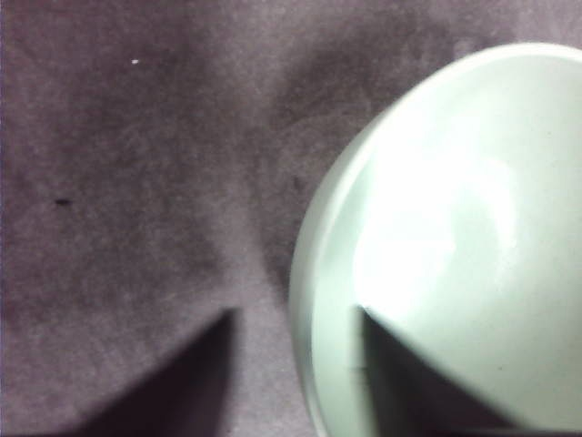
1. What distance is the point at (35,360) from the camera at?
0.127 m
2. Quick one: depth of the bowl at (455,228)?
0.158 m
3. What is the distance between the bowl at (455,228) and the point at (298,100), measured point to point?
0.076 m
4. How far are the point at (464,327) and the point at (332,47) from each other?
0.119 m
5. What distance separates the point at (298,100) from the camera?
0.146 m
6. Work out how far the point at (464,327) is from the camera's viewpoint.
0.165 m
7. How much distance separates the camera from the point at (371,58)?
0.154 m
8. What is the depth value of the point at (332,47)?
0.149 m
